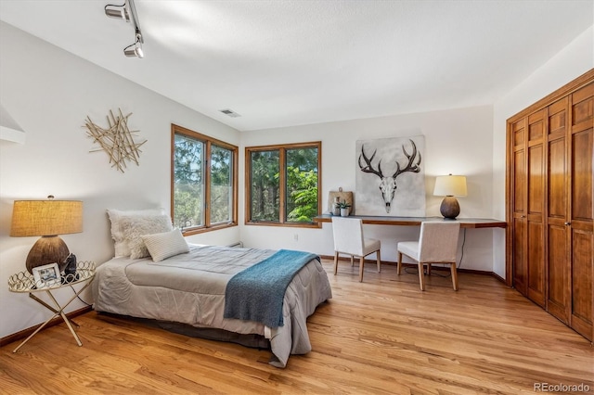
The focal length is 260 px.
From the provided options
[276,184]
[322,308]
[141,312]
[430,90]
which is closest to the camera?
[141,312]

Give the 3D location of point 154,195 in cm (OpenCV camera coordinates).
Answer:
(-183, -3, 329)

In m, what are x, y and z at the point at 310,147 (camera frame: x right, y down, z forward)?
(0.25, -0.92, 4.75)

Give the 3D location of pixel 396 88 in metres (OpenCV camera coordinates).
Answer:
(1.24, -1.36, 3.19)

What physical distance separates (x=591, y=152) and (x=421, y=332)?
1979 mm

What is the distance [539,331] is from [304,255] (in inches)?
84.3

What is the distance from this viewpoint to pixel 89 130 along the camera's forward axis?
2.59 meters

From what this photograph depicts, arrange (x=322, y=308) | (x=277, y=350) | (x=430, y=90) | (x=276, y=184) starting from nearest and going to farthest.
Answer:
(x=277, y=350), (x=322, y=308), (x=430, y=90), (x=276, y=184)

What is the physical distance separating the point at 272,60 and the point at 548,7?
2.16 m

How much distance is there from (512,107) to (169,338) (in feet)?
15.0

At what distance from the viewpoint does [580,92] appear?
2.15 metres

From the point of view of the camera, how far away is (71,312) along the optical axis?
2455mm

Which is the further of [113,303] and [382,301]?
[382,301]

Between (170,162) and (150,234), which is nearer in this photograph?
(150,234)

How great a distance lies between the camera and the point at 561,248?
2393 mm

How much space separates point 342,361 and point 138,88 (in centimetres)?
356

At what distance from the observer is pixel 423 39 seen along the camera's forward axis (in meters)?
2.19

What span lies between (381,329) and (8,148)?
11.2 feet

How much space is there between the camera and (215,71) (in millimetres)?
2748

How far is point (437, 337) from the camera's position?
212 cm

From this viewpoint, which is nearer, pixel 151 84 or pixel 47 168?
pixel 47 168

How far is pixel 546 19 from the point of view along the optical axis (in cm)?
195

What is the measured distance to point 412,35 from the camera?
2.14 meters
